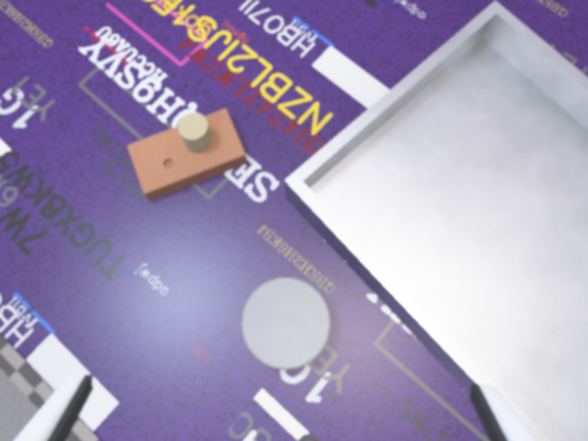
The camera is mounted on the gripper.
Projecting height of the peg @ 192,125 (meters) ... 0.023
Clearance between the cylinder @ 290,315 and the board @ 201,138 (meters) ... 0.075
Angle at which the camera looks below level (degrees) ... 76
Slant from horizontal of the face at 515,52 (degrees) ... 90
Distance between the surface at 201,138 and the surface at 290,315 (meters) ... 0.109
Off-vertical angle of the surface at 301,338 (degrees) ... 90
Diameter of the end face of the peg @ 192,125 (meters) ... 0.017
